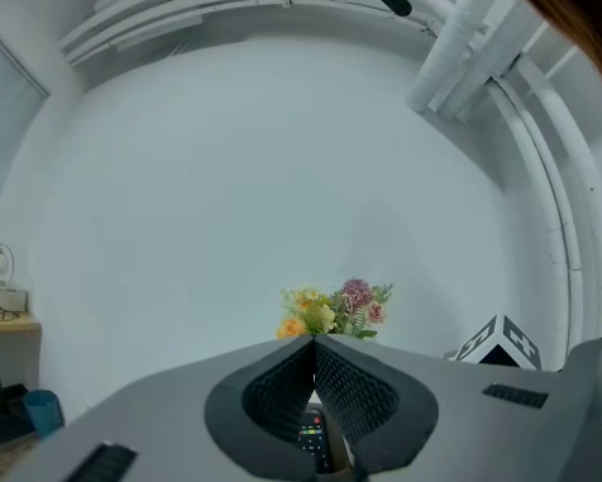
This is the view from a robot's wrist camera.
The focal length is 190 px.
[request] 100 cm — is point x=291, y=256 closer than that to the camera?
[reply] Yes.
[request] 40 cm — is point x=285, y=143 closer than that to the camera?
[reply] No.
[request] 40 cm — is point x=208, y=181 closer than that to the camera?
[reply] No.
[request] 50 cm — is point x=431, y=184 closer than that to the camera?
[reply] No.
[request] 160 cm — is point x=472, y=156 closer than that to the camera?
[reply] Yes.
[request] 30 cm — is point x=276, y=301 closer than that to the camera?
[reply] No.
